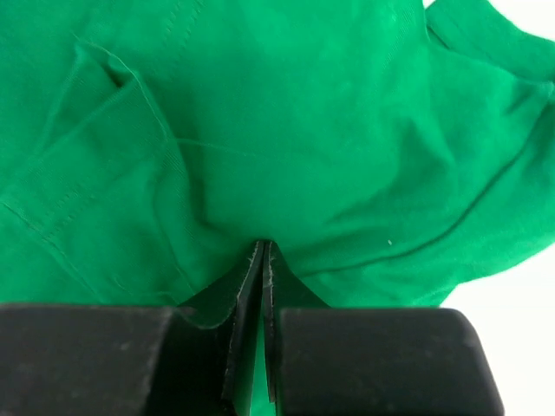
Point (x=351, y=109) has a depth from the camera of 14 centimetres.
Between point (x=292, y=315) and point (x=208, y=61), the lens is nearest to point (x=292, y=315).
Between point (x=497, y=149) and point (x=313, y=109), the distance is 9 centimetres.
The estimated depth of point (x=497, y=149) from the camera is 16 centimetres.
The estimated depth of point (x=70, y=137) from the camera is 13 centimetres.
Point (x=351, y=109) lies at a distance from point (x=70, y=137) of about 11 centimetres.
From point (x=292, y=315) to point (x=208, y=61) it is 12 centimetres.
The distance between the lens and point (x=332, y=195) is 15 centimetres.
